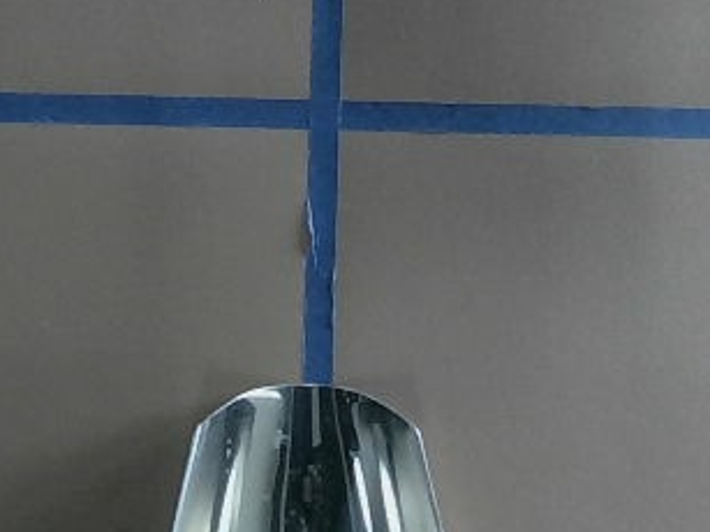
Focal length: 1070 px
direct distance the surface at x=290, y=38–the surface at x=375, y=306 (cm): 9
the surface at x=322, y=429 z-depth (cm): 34
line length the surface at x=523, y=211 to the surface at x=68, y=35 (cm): 16
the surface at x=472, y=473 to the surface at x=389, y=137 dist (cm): 11
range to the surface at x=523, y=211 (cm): 35
